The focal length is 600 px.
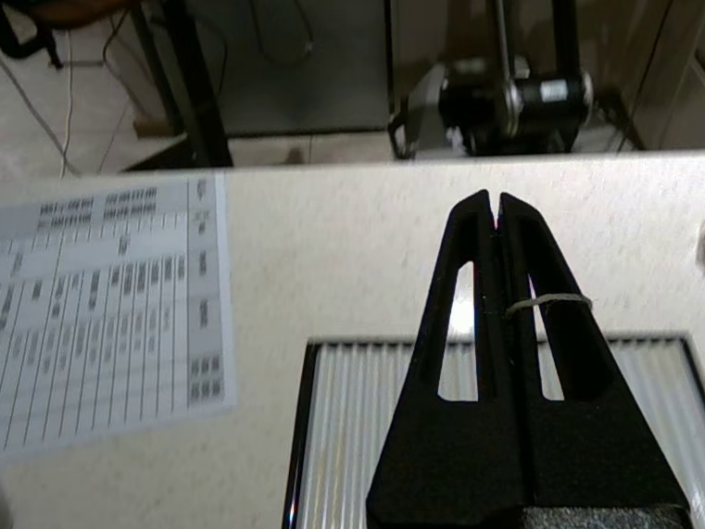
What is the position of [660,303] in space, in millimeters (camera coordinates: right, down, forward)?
(207, 27, 381)

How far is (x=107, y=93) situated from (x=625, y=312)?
204.2 centimetres

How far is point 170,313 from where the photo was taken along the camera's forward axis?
418 mm

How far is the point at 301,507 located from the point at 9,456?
25.7 centimetres

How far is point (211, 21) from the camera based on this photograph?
5.629ft

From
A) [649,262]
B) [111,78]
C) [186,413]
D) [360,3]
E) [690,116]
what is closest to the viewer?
[186,413]

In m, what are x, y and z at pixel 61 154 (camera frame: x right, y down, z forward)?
(-0.863, -0.333, 1.951)

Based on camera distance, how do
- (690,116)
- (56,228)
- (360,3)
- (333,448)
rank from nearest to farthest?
(333,448), (56,228), (690,116), (360,3)

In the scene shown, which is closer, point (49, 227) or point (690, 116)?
point (49, 227)

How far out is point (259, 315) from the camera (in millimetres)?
409

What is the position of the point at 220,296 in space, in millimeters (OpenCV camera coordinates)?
(-86, 21, 422)

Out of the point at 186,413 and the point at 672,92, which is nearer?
the point at 186,413

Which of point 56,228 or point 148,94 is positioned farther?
point 148,94

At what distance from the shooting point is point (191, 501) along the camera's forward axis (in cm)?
33.5

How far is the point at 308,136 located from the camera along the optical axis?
6.436ft

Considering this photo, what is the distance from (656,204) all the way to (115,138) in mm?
1815

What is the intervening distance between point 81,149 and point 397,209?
172.8 centimetres

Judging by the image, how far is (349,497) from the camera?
174mm

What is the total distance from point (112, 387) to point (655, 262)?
36.3 centimetres

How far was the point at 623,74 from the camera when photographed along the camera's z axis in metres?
1.639

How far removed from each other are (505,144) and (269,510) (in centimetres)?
117.9

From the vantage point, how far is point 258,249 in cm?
44.5

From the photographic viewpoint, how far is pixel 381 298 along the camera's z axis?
0.407 metres
